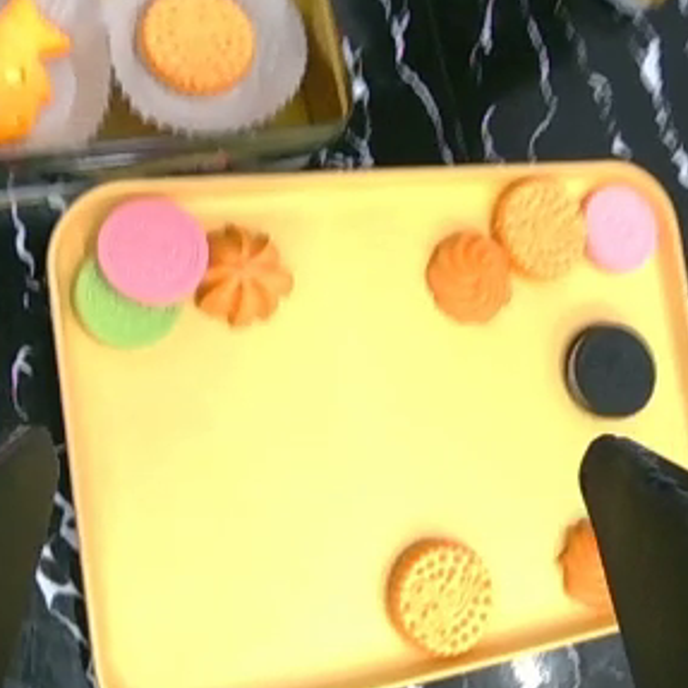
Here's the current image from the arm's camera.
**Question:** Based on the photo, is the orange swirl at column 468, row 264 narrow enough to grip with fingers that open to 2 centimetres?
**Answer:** no

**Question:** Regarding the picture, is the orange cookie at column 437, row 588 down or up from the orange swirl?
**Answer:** down

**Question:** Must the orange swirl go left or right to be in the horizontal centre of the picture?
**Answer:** left

